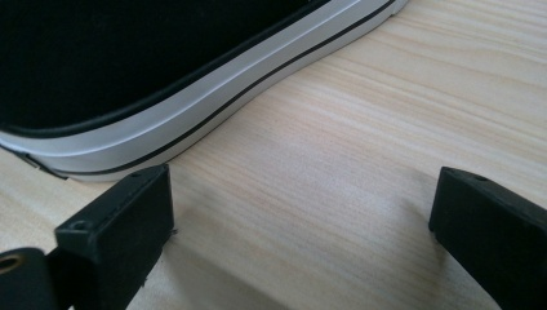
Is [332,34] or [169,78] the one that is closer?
[169,78]

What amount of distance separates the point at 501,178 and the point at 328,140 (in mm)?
69

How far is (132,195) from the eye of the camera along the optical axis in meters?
0.07

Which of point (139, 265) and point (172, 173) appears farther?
point (172, 173)

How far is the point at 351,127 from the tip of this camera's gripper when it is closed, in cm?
3.3

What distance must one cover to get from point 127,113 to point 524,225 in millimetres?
109

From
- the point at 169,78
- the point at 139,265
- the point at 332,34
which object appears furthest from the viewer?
the point at 332,34

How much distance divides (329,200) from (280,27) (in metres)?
0.07

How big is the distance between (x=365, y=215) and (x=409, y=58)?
84 millimetres

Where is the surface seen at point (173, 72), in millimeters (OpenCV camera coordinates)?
(-34, -28, 95)

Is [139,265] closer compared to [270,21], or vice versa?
[139,265]

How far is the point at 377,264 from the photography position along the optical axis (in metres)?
0.10

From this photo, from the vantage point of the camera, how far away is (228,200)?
0.349 feet

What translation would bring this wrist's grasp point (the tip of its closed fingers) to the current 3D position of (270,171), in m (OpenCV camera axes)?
(-0.010, -0.002, -0.001)

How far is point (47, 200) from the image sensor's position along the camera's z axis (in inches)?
4.20

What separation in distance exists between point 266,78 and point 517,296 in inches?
4.13

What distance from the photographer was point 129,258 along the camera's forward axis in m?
0.06

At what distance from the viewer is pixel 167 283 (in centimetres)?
9.4

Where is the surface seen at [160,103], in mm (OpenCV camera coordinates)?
(-38, -18, 95)

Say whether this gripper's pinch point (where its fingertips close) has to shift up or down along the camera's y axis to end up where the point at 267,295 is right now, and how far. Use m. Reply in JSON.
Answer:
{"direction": "down", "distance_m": 0.038}

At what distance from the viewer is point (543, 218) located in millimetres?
59

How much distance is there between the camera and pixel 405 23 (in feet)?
0.48

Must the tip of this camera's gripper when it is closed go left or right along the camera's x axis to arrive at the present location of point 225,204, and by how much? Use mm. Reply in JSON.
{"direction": "left", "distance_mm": 27}

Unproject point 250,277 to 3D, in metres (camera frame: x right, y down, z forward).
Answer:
(-0.007, 0.041, 0.094)

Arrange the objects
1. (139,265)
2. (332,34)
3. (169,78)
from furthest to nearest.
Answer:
(332,34) → (169,78) → (139,265)

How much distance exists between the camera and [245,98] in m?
0.12

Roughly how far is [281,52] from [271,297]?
0.302ft
